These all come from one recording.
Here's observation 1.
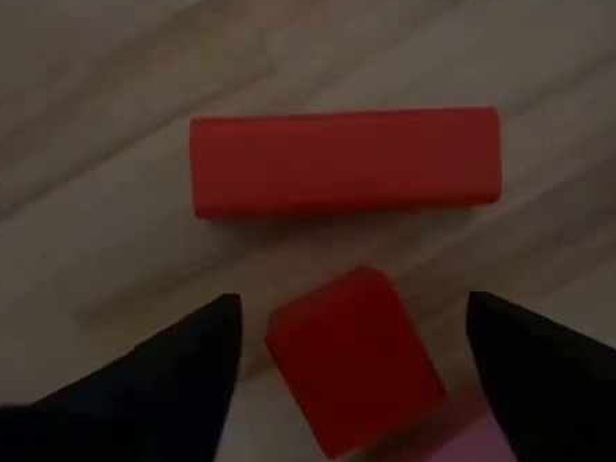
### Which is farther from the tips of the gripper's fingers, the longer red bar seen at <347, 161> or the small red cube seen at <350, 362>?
longer red bar

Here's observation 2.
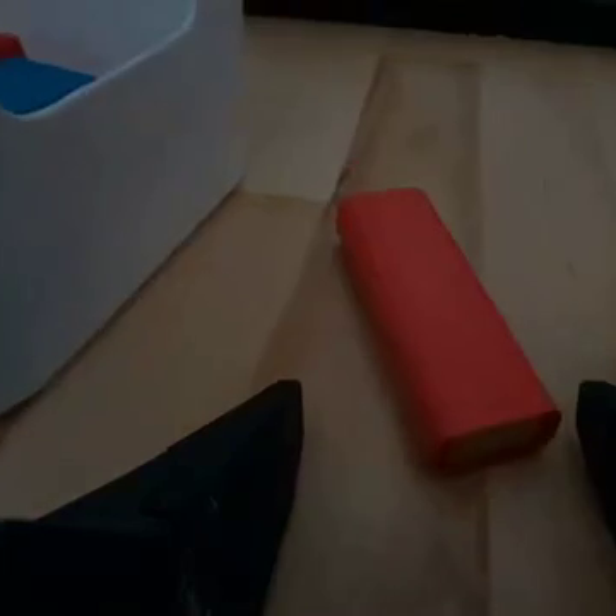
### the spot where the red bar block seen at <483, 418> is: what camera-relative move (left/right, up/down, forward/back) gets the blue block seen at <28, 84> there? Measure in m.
right: 0.109, down: 0.077, back: 0.041

